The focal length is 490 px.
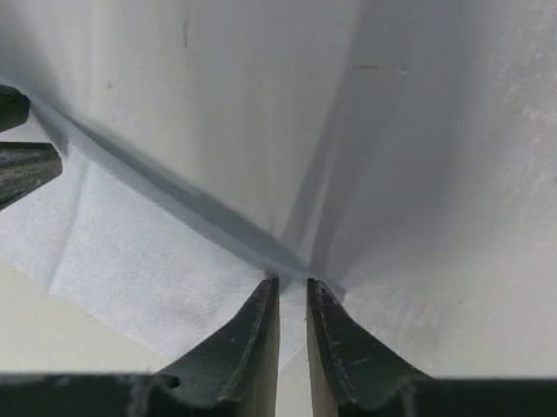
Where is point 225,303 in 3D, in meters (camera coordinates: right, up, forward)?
(-0.018, -0.032, 0.164)

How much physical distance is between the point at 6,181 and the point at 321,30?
0.292ft

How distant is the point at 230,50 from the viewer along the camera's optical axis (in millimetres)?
122

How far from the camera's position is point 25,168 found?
0.133m

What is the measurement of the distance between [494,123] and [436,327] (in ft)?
0.209

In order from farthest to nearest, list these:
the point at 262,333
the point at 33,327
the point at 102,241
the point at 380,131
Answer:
the point at 33,327 > the point at 102,241 > the point at 380,131 > the point at 262,333

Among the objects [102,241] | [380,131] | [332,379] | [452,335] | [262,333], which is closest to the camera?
[332,379]

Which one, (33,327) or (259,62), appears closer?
(259,62)

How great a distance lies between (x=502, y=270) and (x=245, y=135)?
78mm

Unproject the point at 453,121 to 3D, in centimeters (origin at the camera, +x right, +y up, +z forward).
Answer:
(4.1, 2.0, 11.4)

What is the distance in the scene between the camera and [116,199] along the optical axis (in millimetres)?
156

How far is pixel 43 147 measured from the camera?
14.0 cm

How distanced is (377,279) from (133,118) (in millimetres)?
83

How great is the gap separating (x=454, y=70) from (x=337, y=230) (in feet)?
0.170

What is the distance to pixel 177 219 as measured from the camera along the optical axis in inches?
6.00

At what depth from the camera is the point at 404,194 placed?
4.98 inches

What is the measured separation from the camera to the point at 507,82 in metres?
0.107

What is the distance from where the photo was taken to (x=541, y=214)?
11.8 cm

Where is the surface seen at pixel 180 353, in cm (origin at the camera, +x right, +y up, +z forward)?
(-3.7, -5.5, 18.5)

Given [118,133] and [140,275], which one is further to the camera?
[140,275]

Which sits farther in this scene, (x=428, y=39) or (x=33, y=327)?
(x=33, y=327)

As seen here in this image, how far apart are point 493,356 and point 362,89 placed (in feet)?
0.291

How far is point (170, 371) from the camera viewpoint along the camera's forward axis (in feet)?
0.268
